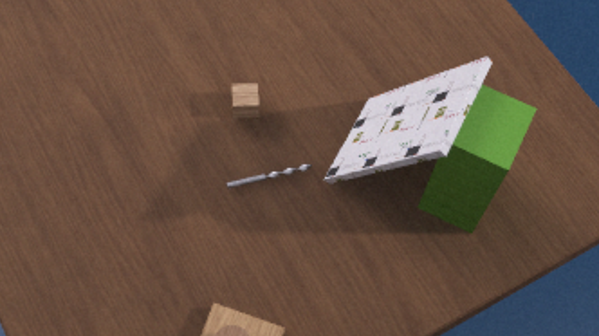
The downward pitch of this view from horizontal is 63°.
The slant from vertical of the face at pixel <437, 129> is 32°.
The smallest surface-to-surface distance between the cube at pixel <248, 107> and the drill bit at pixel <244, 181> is 0.058 m.
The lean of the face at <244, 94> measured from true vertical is 90°.
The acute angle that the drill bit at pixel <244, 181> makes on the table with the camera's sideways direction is 17°.
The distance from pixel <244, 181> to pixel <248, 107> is 0.068 m.
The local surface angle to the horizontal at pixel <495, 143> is 0°.
